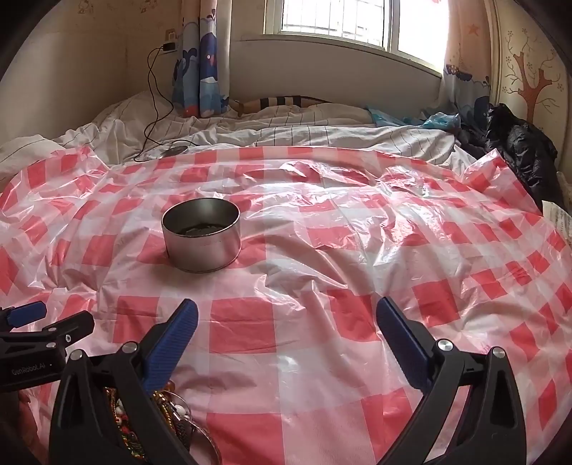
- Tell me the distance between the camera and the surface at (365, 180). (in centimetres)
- About 45.4 cm from the camera.
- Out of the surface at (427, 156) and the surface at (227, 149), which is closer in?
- The surface at (227, 149) is nearer.
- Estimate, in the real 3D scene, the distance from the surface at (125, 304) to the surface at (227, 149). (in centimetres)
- My estimate is 42.8 cm.
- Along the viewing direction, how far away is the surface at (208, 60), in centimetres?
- Looks like 60.3 cm.
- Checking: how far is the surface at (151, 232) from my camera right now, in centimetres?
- The surface at (151, 232) sits about 27.1 cm away.
